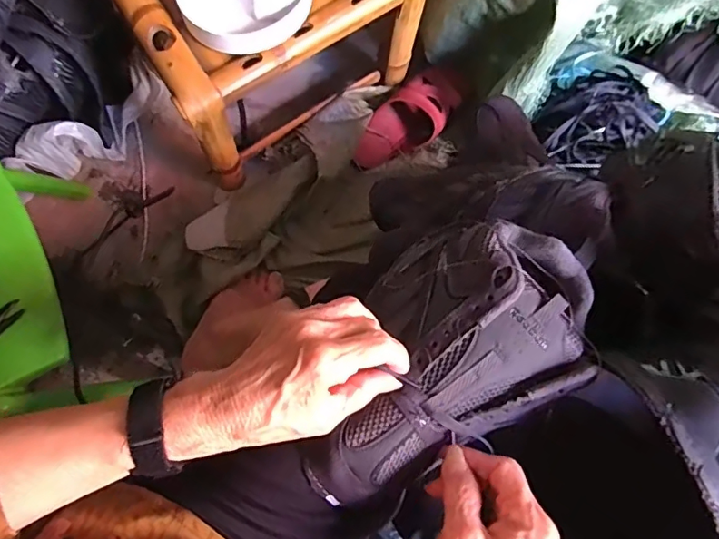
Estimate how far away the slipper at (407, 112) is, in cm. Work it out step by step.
Edges: (359, 168), (455, 76)
Real size parallel to the image plane ~ 21.3 cm
Apparent size = sqrt((455 - 359)**2 + (168 - 76)**2) = 133 px
Focal length ~ 510 px
Depth = focal length * real size / apparent size = 510 * 21.3 / 133 = 81.7 cm
